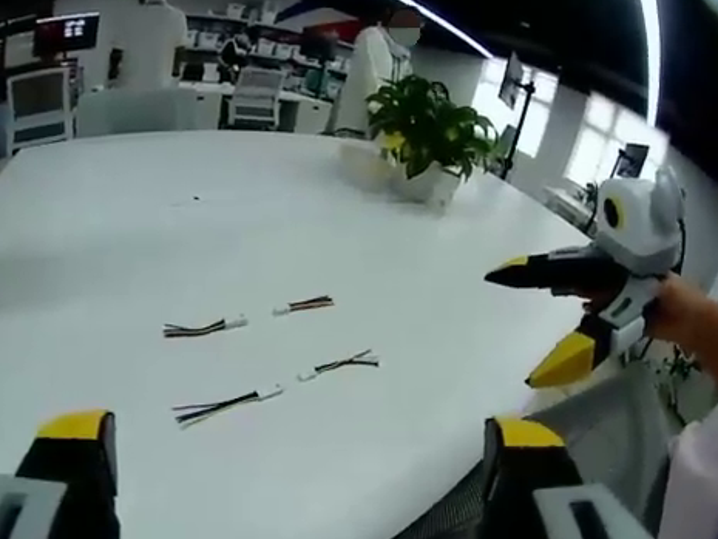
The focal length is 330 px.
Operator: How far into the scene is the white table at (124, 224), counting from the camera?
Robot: 16.0 inches.
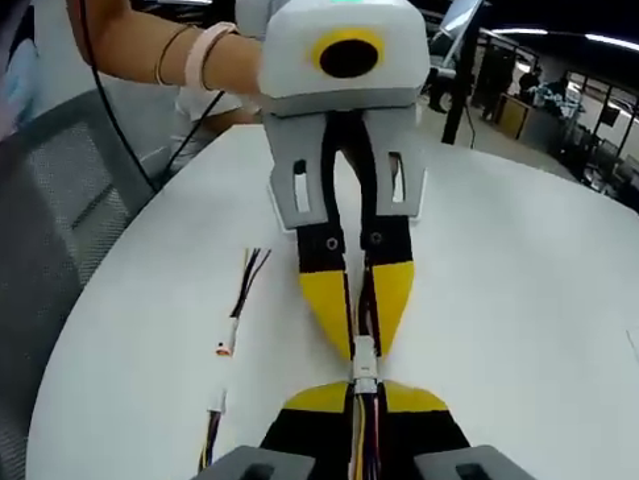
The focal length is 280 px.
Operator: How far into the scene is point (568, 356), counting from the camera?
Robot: 5.7 inches.
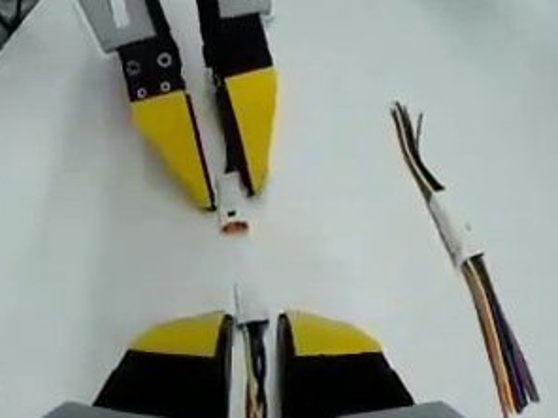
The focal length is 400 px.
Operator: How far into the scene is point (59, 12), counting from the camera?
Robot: 10.2 inches.
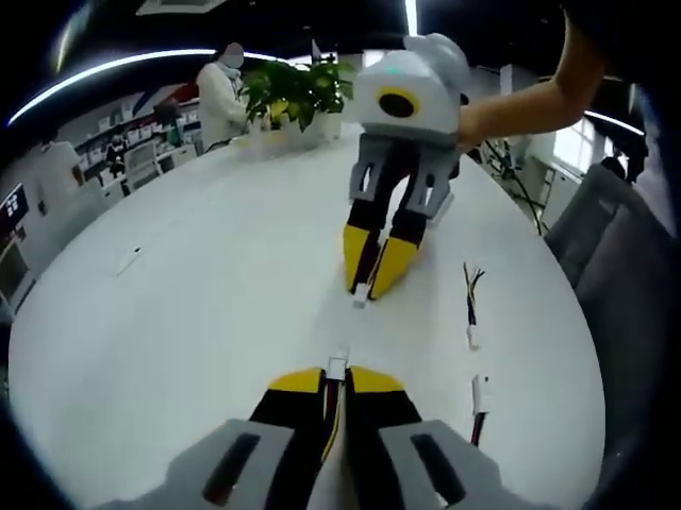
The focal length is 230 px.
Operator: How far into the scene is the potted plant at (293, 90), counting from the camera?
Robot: 18.3 inches.
